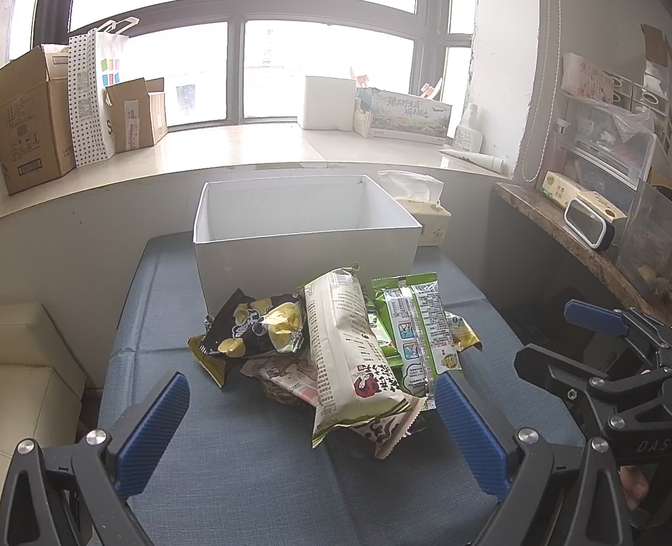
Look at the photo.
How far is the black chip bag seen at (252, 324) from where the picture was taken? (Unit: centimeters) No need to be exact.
29 cm
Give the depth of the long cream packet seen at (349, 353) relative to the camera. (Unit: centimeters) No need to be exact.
22 cm
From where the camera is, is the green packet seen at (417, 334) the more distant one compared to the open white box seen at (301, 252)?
No
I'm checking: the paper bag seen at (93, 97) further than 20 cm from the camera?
Yes
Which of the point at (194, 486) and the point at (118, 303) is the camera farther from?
The point at (118, 303)
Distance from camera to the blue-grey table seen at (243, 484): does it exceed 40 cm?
No
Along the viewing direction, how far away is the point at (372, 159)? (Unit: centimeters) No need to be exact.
61 cm
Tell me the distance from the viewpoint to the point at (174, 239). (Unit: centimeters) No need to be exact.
52 cm
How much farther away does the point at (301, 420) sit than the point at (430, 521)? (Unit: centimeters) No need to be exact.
8 cm
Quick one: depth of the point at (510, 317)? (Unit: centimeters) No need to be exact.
114 cm
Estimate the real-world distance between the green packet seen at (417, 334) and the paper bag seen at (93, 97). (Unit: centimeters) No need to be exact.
89 cm
